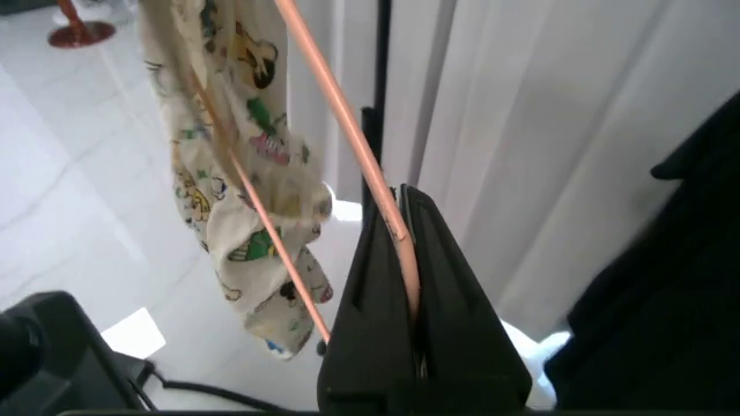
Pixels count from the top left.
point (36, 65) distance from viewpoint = 79.9 in.
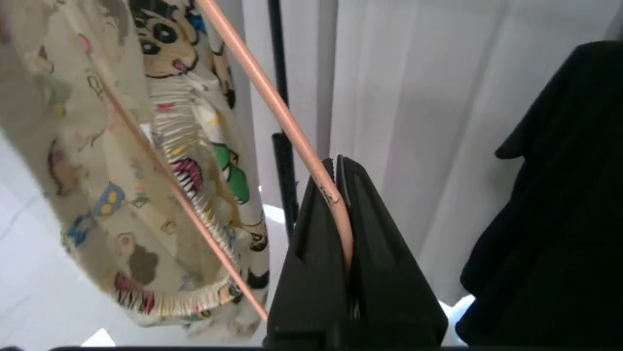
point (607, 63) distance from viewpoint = 14.8 in.
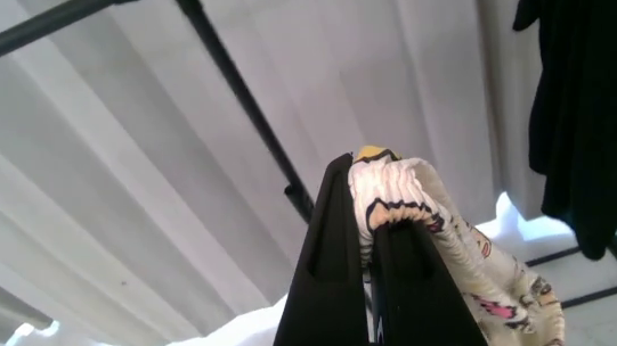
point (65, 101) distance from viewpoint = 32.4 in.
